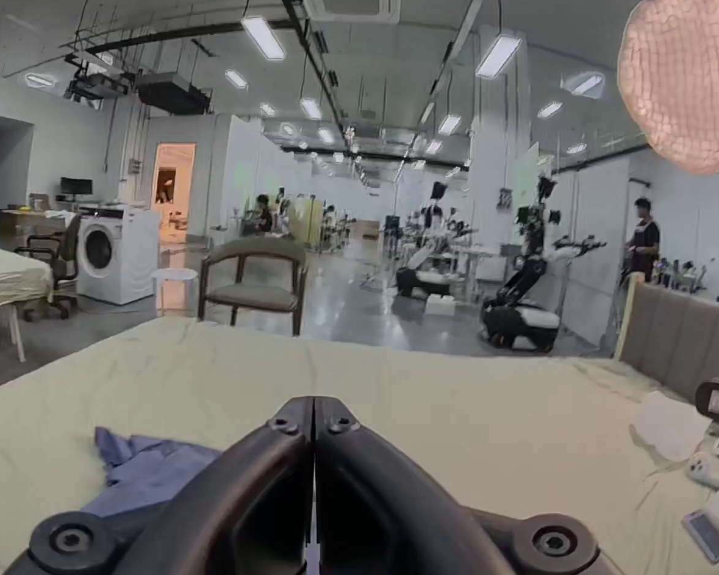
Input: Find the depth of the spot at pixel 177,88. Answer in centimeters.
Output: 545.9
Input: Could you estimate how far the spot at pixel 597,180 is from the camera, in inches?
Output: 113.2
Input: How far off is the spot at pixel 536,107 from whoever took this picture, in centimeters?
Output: 736.8
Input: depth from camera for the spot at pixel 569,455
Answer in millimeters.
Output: 663
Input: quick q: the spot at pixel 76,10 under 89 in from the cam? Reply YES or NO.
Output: NO
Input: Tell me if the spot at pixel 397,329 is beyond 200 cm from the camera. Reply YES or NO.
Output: YES
